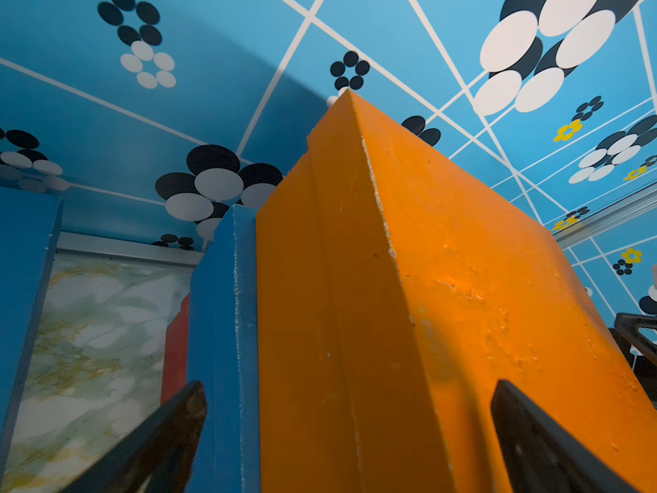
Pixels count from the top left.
<question>Depth estimate for the spot at pixel (258, 305), please. [millimeters]</question>
<answer>190 millimetres</answer>
<question>Tell me the distance between the camera and the spot at pixel (633, 16). [millimeters]</question>
<answer>266 millimetres</answer>
<question>please estimate depth for the spot at pixel (365, 225)
[millimeters]</question>
<answer>119 millimetres</answer>
<question>Looking at this photo, what's the depth of the spot at pixel (593, 264) (millimeters)?</question>
<answer>657 millimetres</answer>
<question>the depth at the spot at pixel (347, 231) (millimeters)?</question>
<answer>128 millimetres</answer>
<question>How far is the spot at pixel (306, 436) from me, looking through this camera (millimeters)?</question>
<answer>131 millimetres</answer>
<question>Tell me how far it is between the spot at pixel (593, 264) and the spot at pixel (258, 305). [millimeters]</question>
<answer>813 millimetres</answer>
